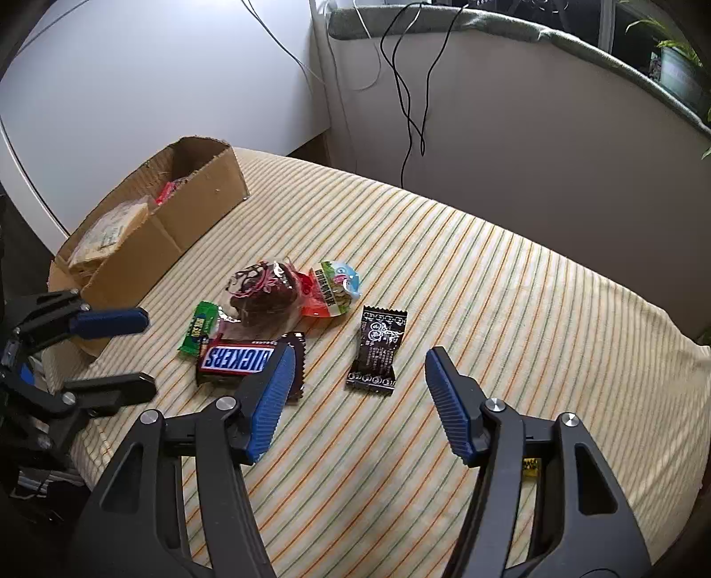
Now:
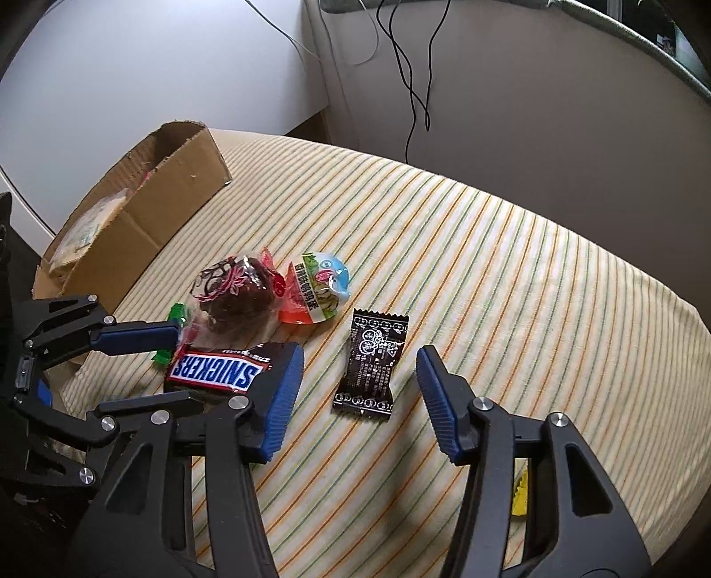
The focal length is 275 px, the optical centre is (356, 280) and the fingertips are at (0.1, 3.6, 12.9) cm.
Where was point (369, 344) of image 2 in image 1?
[376, 333]
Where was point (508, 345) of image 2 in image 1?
[487, 336]
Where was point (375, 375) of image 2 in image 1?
[381, 357]
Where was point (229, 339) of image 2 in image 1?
[254, 332]
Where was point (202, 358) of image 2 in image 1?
[234, 349]
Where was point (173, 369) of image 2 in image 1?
[205, 361]
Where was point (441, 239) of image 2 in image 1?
[432, 253]
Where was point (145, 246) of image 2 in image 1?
[170, 250]
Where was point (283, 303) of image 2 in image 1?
[305, 300]
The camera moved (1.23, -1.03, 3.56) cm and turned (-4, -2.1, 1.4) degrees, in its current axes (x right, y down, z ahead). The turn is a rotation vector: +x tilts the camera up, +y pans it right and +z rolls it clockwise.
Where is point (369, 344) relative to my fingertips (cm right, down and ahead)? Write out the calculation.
Same point in image 1: (376, 333)
Lens distortion: small
With the camera's turn undone = (376, 333) rotated by (4, 2.1, -1.4) degrees = (387, 313)
Parallax in y = 313 - 344 = -31 px
Pixels from centre = 313 - 280 = 33 px
Depth = (focal length * move down - pixels from centre * move ahead) / parallax = (275 * (-1.03) - 33 * 3.56) / (-31) = (-283.25 - 117.48) / (-31) = -400.73 / (-31) = 12.9 cm
Right of the camera = (x - centre x) * depth / focal length = (369 - 356) * 12.9 / 275 = 0.6 cm
Down from the camera = (y - centre y) * depth / focal length = (344 - 280) * 12.9 / 275 = 3.0 cm
From the fingertips = (right, down, depth) - fingertips = (0.6, 3.0, 12.9) - (0.1, 3.6, 12.9) = (0.5, -0.6, 0.0) cm
Between the fingers? yes
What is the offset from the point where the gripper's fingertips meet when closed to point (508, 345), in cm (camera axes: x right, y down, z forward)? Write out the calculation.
Same point in image 1: (487, 336)
Lens distortion: large, but it mostly cancels out here
With the camera's turn undone = (487, 336) rotated by (4, 2.1, -1.4) degrees = (499, 314)
Parallax in y = 314 - 345 = -31 px
Pixels from centre = 314 - 280 = 34 px
Depth = (focal length * move down - pixels from centre * move ahead) / parallax = (275 * (-1.03) - 34 * 3.56) / (-31) = (-283.25 - 121.04) / (-31) = -404.29 / (-31) = 13.0 cm
Right of the camera: about 8.3 cm
Down from the camera: about 3.5 cm
From the fingertips = (right, down, depth) - fingertips = (8.3, 3.5, 13.0) - (0.1, 3.6, 12.9) = (8.2, -0.1, 0.1) cm
Between the fingers? no
